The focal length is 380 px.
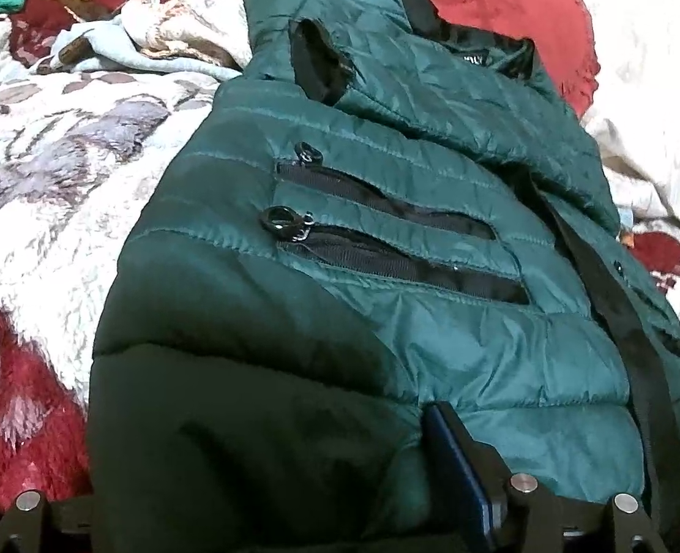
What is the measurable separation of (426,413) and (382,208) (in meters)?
0.09

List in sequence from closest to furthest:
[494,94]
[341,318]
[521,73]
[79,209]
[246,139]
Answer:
[341,318] < [79,209] < [246,139] < [494,94] < [521,73]

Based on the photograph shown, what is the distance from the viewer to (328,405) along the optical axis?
8.7 centimetres

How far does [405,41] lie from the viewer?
296mm

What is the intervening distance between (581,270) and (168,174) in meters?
0.21

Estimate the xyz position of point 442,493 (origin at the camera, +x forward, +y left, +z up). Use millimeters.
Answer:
(80, -26, -53)

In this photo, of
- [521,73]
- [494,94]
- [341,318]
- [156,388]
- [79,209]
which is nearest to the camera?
[156,388]

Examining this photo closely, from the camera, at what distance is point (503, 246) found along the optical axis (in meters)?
0.17

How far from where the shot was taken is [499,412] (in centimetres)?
10.6

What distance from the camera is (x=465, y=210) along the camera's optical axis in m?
0.18

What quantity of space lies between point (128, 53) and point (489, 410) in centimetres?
37.0

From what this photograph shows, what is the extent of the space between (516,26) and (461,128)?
10.86 inches

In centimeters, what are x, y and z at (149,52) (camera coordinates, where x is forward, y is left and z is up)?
(25.8, 16.2, 20.1)

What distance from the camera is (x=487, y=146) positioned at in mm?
250

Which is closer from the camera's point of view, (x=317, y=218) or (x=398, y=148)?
(x=317, y=218)

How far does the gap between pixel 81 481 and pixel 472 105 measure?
0.33 metres

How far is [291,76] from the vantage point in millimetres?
252

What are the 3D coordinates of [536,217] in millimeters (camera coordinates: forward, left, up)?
(211, -122, 39)

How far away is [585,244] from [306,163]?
0.19m

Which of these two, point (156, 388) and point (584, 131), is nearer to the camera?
point (156, 388)

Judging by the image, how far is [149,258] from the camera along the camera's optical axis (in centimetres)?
9.5

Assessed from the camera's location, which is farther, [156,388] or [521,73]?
[521,73]

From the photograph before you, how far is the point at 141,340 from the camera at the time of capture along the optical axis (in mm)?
82
